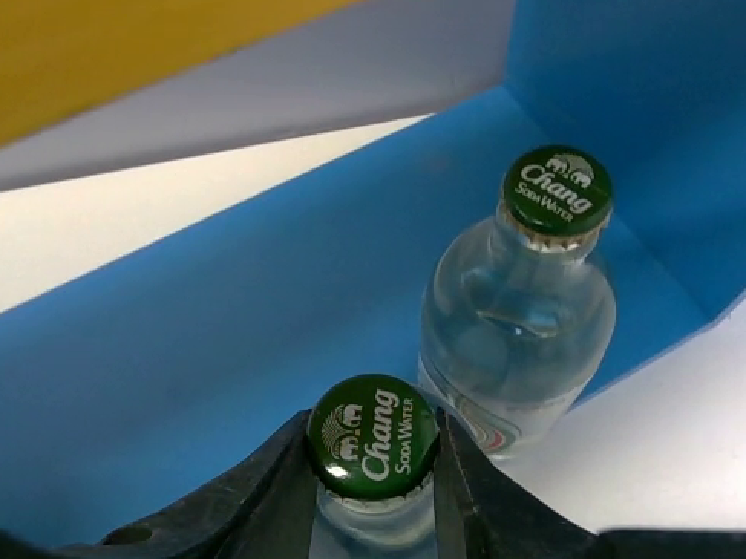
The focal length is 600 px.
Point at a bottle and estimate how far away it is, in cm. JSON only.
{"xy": [518, 304], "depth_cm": 17.4}
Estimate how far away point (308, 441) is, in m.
0.127
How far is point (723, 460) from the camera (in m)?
0.296
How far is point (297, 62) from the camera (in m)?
0.337
